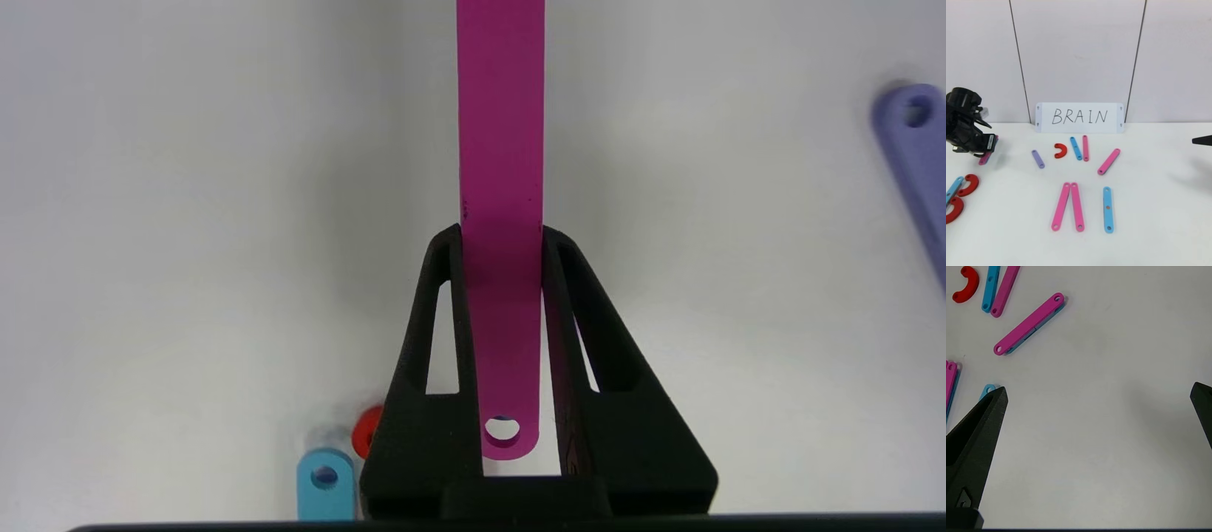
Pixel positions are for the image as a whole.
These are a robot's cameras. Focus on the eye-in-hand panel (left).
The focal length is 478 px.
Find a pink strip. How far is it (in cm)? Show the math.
Location: (502, 148)
Opposite edges: (461, 230), (542, 230)
Size in pixels = 542 - 461 = 81 px
Real size ~ 2.0 cm
Distance = focal length * real size / size in pixels = 478 * 2.0 / 81 = 11.8 cm
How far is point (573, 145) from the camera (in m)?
0.161
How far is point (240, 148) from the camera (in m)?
0.162
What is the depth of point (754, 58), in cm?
15.7
